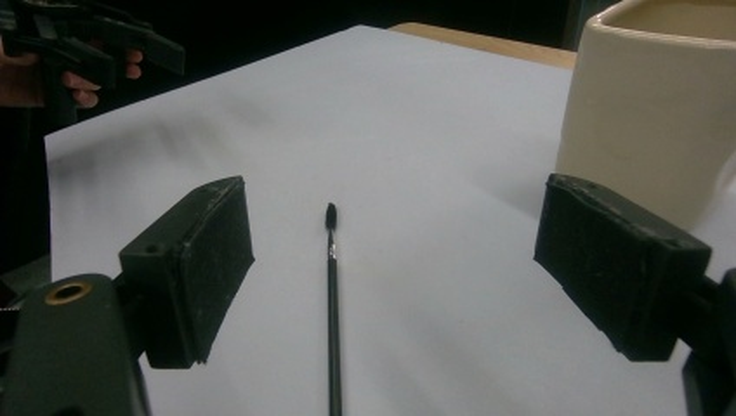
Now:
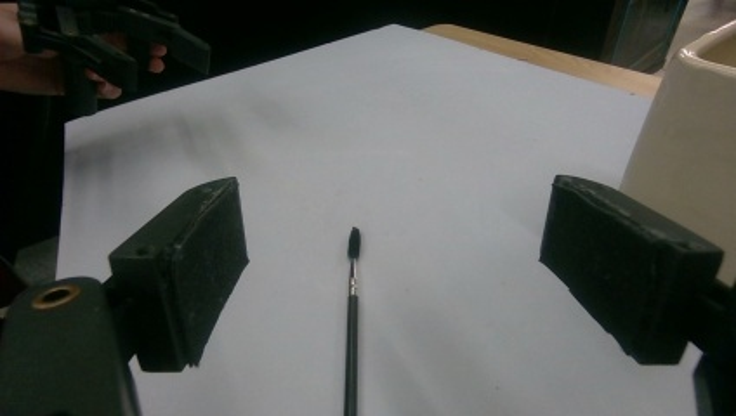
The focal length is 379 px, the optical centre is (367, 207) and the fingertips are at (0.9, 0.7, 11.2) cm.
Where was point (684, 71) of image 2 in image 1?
[591, 39]
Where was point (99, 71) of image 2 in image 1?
[78, 71]
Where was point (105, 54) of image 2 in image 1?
[83, 54]
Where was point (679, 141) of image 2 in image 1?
[600, 109]
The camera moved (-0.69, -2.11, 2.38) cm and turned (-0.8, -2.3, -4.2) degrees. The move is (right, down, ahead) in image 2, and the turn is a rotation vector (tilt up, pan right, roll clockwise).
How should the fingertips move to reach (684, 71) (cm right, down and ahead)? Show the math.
Match in image 1: (591, 39)
Lens distortion: small
Without the rotation = (591, 39) rotated by (0.8, 2.3, 4.2) degrees = (626, 46)
Disparity in x = 626 - 684 = -58 px
Pixels from centre = 626 - 367 = 259 px
Depth = (focal length * move right - pixels from centre * move ahead) / disparity = (379 * (-0.69) - 259 * 2.38) / (-58) = (-261.51 - 616.42) / (-58) = -877.93 / (-58) = 15.1 cm
Right of the camera ≈ 12.8 cm
Down from the camera ≈ -5.5 cm
From the fingertips = (right, down, depth) - fingertips = (12.8, -5.5, 15.1) - (0.9, 0.7, 11.2) = (11.9, -6.2, 3.9) cm
Between the fingers? no
